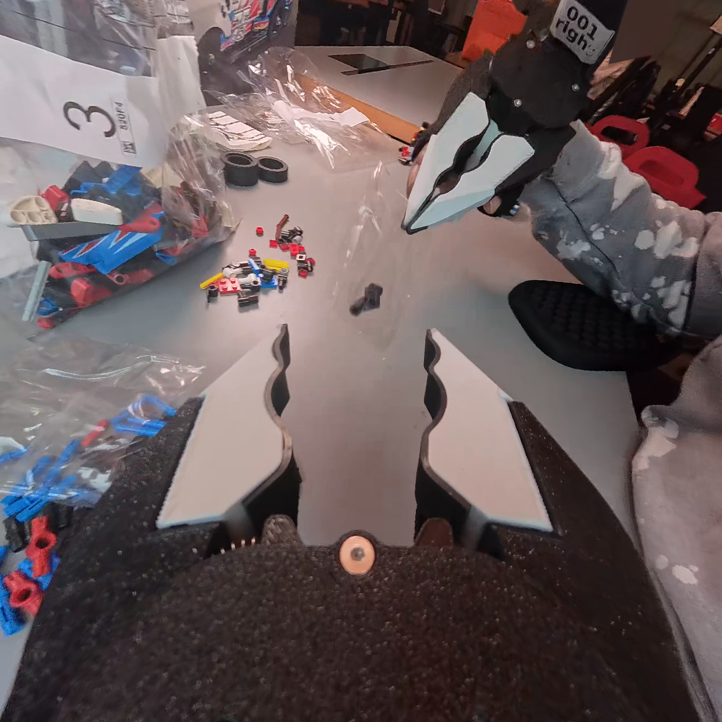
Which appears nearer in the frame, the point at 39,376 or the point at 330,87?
the point at 39,376

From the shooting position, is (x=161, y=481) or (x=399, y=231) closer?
(x=161, y=481)

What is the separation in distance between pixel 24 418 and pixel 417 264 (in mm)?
349

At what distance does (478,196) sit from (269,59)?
51.8cm

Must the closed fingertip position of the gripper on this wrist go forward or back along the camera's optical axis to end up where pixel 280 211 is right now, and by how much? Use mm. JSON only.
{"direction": "forward", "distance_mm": 203}

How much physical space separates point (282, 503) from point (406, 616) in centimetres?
3.9

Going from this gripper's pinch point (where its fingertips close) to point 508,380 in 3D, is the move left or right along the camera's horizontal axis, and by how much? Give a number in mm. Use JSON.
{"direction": "right", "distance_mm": 136}

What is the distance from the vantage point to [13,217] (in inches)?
6.59

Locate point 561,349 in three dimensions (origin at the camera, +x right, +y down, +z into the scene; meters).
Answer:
(0.200, -0.011, 0.303)

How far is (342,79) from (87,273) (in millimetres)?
753

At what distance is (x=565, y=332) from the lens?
0.312 m

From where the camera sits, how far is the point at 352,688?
0.039 metres

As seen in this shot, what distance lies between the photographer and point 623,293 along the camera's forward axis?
339 millimetres

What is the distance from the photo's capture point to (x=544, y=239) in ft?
1.141

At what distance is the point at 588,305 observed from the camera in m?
0.354

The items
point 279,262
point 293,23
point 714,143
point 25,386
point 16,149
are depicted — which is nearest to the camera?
point 16,149

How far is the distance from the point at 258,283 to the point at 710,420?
369 millimetres

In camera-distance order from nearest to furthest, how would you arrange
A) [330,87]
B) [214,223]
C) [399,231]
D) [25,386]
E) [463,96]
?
[25,386] < [463,96] < [214,223] < [399,231] < [330,87]

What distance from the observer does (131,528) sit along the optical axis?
0.059m

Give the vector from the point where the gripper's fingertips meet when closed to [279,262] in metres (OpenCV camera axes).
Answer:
(-0.079, -0.081, 0.142)

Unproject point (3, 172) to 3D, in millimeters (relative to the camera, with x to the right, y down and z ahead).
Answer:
(-185, -97, 157)

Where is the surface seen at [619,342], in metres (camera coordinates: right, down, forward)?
(0.276, -0.019, 0.323)

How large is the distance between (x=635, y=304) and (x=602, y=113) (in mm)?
3508

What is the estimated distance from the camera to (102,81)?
14.3 centimetres

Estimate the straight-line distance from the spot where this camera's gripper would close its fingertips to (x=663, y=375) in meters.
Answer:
0.401

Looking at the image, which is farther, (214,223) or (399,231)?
(399,231)

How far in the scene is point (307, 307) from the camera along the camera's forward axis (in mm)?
273
